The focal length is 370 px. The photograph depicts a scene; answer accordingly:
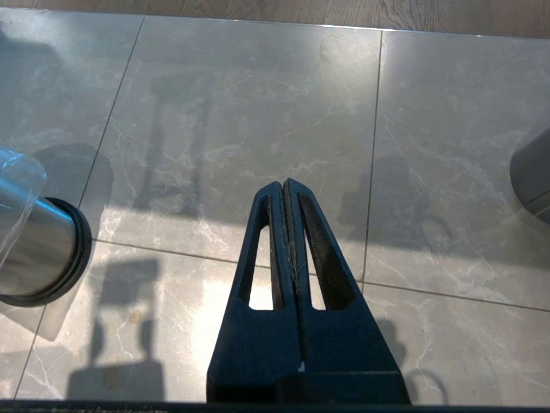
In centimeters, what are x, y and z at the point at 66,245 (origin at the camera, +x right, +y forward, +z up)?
(-39.8, 67.8, -7.4)

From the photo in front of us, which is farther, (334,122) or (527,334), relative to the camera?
(334,122)

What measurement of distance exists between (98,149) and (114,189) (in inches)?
4.26

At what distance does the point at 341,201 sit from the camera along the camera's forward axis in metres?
0.74

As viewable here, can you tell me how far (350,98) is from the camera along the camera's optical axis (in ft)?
2.69

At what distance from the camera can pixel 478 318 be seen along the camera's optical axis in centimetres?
65.8

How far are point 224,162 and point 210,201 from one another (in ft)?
0.30

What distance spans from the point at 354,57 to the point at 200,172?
44.0 centimetres

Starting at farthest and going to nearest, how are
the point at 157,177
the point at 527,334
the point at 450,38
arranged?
the point at 450,38
the point at 157,177
the point at 527,334

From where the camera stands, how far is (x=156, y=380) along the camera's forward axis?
64.4cm

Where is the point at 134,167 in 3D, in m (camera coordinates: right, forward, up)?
(-0.305, 0.785, 0.084)

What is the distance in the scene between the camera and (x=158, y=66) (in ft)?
2.86

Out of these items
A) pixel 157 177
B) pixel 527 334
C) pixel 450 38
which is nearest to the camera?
pixel 527 334

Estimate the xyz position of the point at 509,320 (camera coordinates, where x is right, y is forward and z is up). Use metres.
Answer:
(0.404, 0.656, -0.198)

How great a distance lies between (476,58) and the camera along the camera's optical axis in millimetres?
840

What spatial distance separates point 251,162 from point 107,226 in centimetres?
32.6

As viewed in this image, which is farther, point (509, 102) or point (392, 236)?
point (509, 102)

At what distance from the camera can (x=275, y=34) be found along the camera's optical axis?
0.89 m

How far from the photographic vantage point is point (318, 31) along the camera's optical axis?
0.89 meters

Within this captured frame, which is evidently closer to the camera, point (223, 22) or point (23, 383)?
point (23, 383)

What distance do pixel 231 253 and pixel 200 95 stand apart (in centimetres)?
37.8

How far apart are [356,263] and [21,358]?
654 millimetres

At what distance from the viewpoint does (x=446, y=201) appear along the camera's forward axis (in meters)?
0.73
